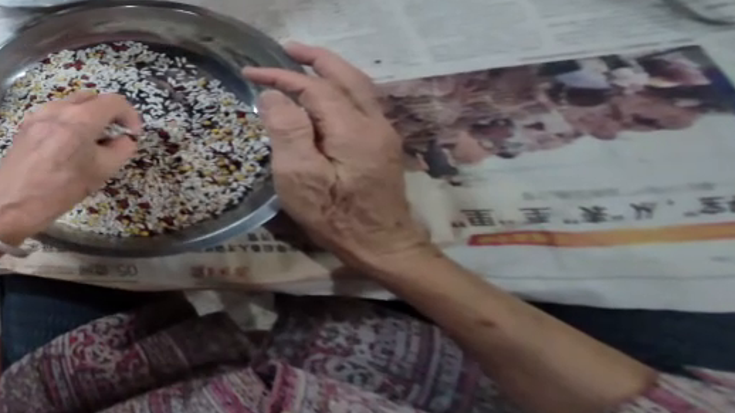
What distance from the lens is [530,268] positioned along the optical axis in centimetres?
42.6

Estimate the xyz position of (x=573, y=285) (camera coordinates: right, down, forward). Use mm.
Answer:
(101, 55, 438)

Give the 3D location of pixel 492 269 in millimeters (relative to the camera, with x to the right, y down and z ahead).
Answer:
(69, 47, 422)

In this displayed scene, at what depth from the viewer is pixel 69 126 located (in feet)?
0.808

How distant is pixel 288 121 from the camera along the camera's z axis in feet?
1.000

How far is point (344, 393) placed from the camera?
346mm

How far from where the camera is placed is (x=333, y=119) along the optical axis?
316 millimetres

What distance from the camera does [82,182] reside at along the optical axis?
0.840 feet

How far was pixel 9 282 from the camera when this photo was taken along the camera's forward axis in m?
0.381

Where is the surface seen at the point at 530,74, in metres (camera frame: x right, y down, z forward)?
(0.099, -0.104, 0.415)

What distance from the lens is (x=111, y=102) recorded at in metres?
0.282

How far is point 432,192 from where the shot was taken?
39.6 cm
